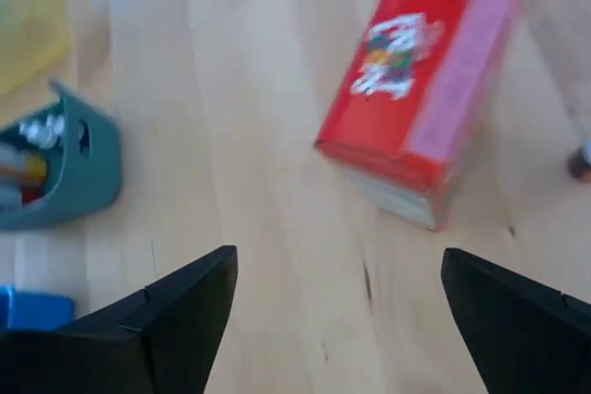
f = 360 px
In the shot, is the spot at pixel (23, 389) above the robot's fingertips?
no

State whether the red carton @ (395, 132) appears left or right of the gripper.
right

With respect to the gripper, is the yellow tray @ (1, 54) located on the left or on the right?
left

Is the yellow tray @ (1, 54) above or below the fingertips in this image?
above

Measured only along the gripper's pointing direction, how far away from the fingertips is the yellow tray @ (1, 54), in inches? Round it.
11

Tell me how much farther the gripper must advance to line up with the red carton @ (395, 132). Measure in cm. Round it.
1

